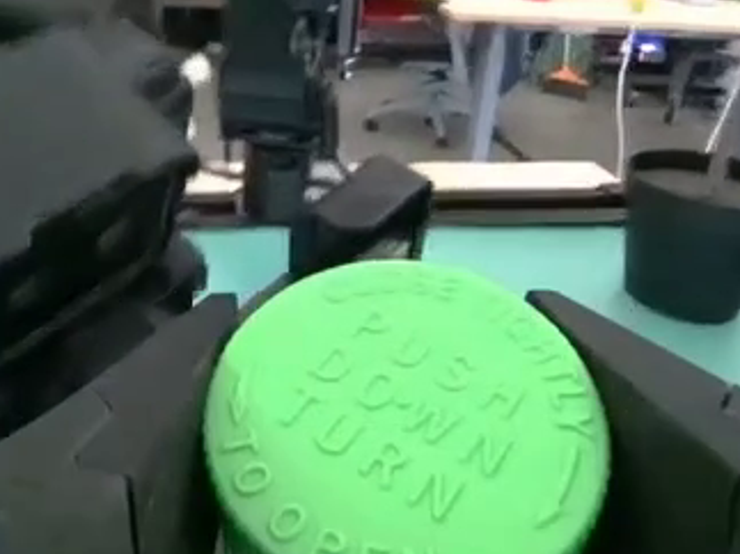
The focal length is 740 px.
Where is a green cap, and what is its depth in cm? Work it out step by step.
Position in the image: (406, 431)
Endpoints: (205, 430), (608, 430)
Size in the image = 608 - 205 = 403 px
True size ≈ 4.2 cm
Depth = focal length · true size / size in the image = 740 · 4.2 / 403 = 7.7 cm
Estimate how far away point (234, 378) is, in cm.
8.0
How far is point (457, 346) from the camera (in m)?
0.080
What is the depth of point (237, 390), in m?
0.079
